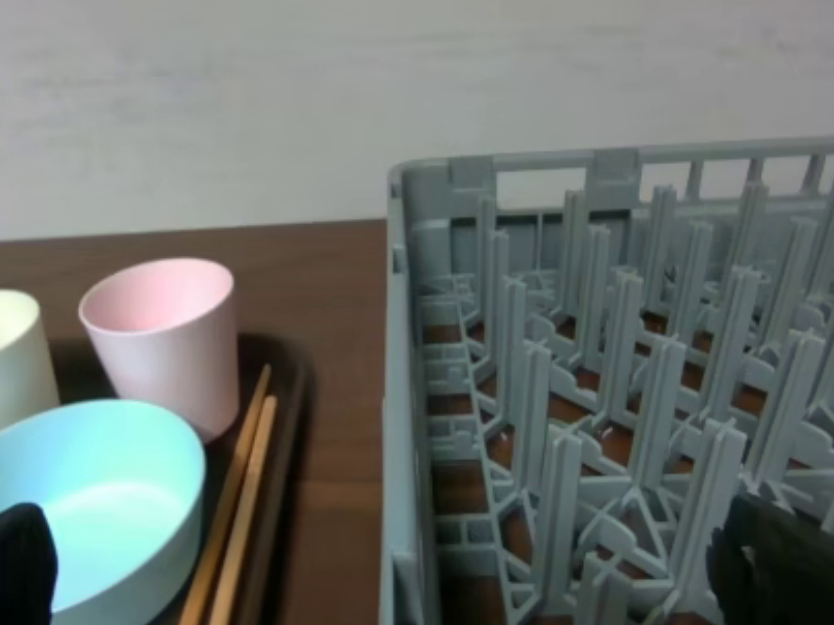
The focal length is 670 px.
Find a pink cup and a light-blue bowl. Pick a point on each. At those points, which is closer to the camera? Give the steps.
Pink cup: pixel (160, 307), depth ≈ 37.6 cm
Light-blue bowl: pixel (100, 460), depth ≈ 33.5 cm
Comparison: 33.5 < 37.6
Answer: light-blue bowl
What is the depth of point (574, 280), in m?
0.441
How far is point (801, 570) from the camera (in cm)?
7.3
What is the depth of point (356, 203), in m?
0.621
